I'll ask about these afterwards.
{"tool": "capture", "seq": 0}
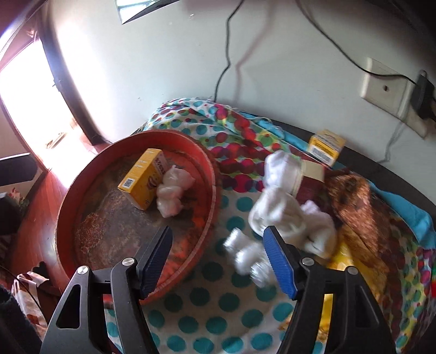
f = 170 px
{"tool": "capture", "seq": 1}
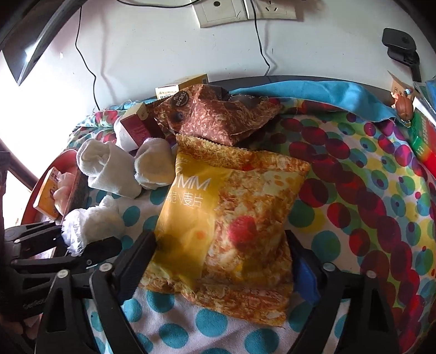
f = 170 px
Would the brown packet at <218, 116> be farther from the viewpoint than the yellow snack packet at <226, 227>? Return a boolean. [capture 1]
true
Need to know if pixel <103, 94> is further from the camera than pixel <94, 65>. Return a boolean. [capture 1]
true
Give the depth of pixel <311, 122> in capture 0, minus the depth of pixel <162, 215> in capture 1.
18.9 cm
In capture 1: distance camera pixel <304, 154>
15.3 cm
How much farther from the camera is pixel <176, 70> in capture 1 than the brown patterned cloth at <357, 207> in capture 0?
14.2 cm
